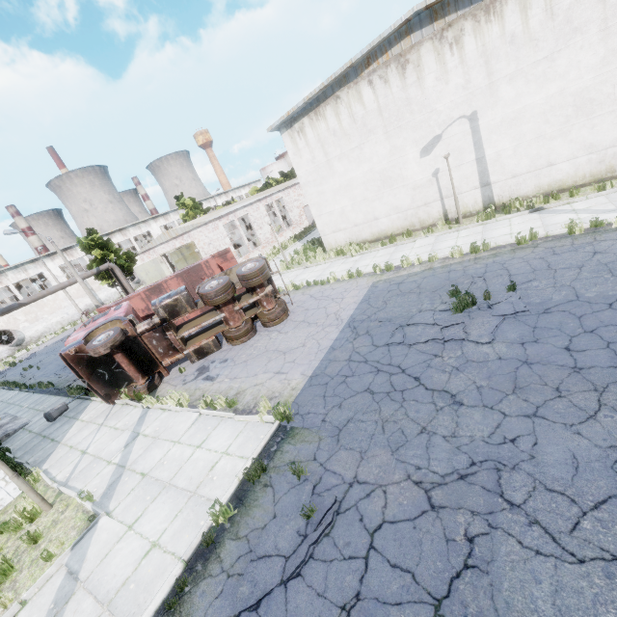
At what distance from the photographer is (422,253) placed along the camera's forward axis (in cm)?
1382

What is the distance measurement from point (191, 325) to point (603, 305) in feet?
41.7

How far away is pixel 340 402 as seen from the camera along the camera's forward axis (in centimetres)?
724

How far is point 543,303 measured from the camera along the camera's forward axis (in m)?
7.51

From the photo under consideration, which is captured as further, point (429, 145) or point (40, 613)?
point (429, 145)

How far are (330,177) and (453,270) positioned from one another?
10022mm

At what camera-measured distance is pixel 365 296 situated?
476 inches

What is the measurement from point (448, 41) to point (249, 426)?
16.5 meters

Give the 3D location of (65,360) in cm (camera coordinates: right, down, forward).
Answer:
(-893, 189, 1131)

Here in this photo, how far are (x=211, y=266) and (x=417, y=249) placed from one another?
11.0m

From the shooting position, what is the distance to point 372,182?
16922 mm

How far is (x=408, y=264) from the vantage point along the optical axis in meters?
13.0

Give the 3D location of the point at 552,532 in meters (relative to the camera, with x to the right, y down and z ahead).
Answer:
(2.94, 2.70, 3.71)

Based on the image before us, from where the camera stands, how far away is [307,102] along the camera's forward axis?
16.1 meters

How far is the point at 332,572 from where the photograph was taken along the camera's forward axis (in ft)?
14.0

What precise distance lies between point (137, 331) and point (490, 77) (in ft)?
57.2

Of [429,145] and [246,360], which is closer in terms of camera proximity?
[246,360]

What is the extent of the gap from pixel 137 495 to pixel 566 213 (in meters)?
16.3

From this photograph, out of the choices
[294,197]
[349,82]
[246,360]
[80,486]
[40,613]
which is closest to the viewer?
[40,613]

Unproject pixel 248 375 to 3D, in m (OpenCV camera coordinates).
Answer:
(-1.99, 2.21, 10.19)

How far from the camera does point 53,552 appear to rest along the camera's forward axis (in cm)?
663

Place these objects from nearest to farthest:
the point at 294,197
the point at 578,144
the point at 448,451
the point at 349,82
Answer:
1. the point at 448,451
2. the point at 578,144
3. the point at 349,82
4. the point at 294,197

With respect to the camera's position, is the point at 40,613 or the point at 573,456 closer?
the point at 573,456
